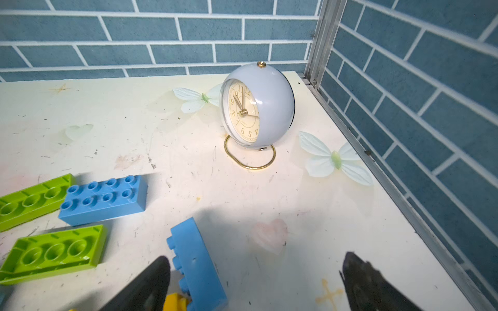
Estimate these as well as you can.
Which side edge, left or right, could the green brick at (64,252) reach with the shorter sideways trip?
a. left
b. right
a
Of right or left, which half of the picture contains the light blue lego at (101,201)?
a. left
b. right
a
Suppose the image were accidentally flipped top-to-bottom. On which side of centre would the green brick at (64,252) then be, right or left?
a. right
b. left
b
